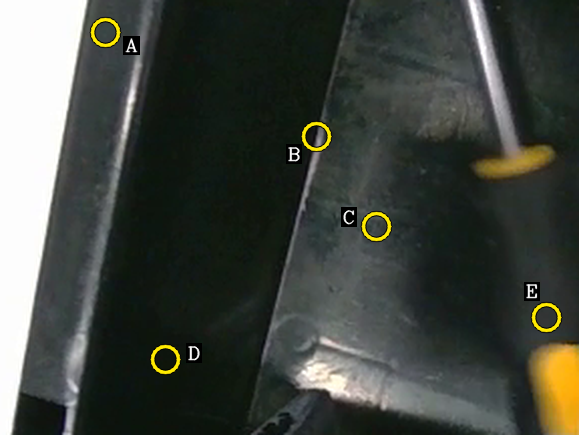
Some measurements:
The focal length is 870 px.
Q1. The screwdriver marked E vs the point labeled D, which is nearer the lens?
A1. The point labeled D

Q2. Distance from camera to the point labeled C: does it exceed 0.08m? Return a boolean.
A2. True

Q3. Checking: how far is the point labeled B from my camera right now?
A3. About 0.182m

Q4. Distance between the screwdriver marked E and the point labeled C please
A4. About 0.039m

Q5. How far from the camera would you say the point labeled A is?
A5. About 0.115m

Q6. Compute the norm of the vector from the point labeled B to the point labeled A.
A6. About 0.073m

